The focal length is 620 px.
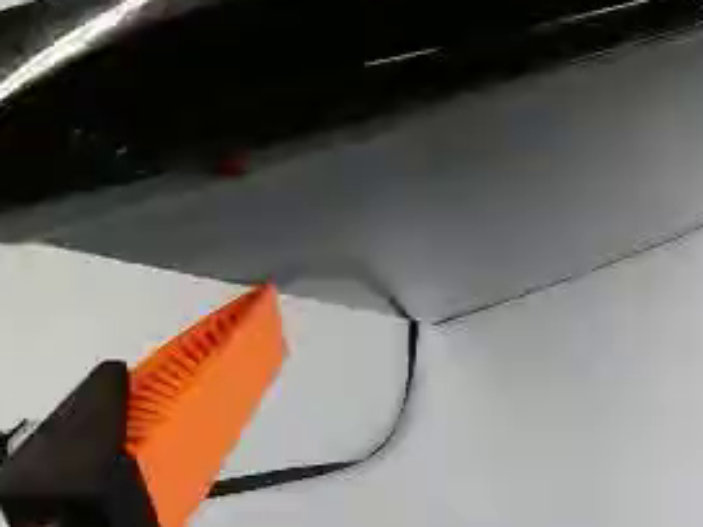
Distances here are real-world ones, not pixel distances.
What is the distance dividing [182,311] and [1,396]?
9.58 inches

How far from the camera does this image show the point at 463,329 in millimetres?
868

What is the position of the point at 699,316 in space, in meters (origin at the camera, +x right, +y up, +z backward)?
(0.491, -0.085, -0.814)

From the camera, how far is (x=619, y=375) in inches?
32.64

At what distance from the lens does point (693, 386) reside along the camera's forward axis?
2.643 feet

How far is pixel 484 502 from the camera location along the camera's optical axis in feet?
2.755

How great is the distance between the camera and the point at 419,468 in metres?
0.858

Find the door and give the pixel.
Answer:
(564, 112)

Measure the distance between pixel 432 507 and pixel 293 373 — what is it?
25.3cm

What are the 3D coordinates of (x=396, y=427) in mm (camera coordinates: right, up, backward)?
(65, -215, -869)

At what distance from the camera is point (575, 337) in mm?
845

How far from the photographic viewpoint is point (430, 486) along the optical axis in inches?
33.57

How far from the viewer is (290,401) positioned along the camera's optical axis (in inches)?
35.79
